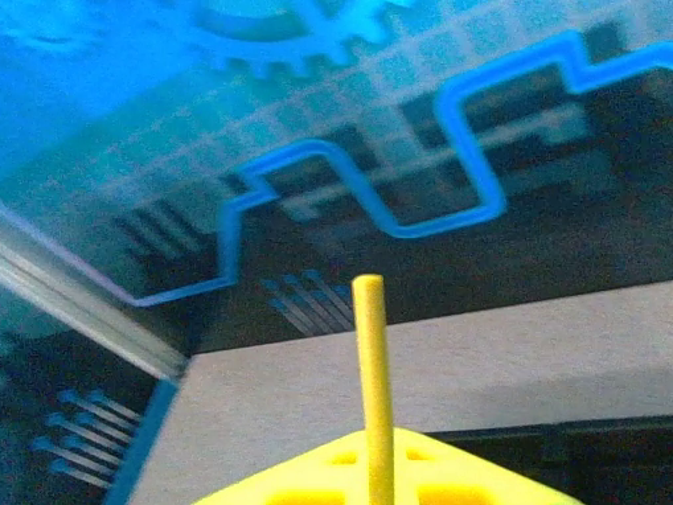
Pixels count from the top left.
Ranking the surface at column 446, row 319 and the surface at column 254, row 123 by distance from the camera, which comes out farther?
surface at column 446, row 319
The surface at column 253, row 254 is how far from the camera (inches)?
26
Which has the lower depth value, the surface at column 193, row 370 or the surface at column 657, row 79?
surface at column 657, row 79
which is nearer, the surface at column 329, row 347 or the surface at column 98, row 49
surface at column 98, row 49
